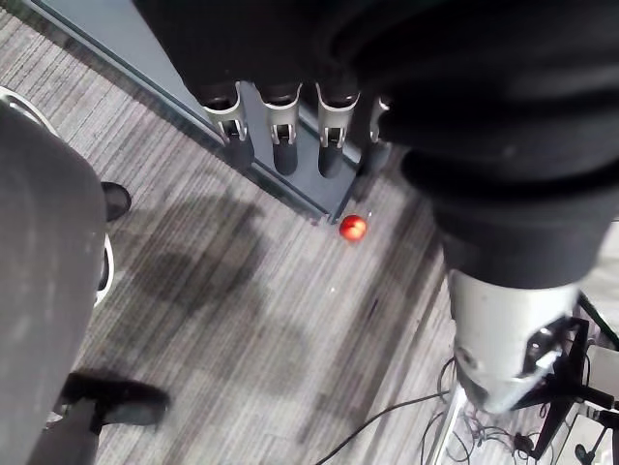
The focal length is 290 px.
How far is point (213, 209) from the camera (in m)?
0.589
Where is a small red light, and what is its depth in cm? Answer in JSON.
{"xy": [353, 227], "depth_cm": 70.3}
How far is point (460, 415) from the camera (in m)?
0.979
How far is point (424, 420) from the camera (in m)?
0.908
